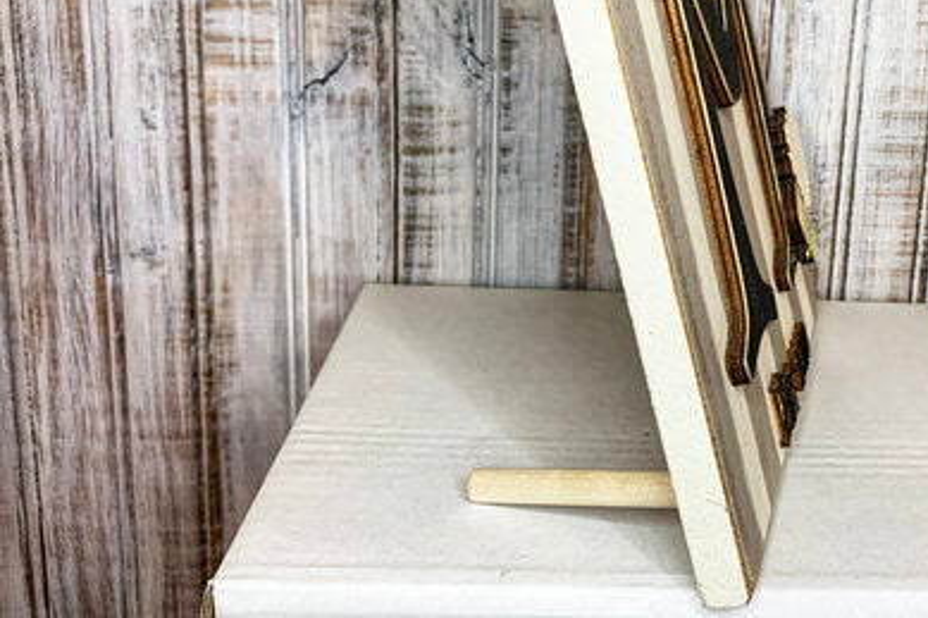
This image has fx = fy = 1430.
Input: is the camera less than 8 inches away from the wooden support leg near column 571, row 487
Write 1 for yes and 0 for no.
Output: 0
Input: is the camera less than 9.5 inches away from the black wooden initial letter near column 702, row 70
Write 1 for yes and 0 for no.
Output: 0
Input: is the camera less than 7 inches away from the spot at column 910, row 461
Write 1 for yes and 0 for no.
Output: 0
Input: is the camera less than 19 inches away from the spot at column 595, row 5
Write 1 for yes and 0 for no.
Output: 1
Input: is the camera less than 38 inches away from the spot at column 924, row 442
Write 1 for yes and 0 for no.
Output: 1
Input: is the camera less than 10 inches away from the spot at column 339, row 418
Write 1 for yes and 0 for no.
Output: 0
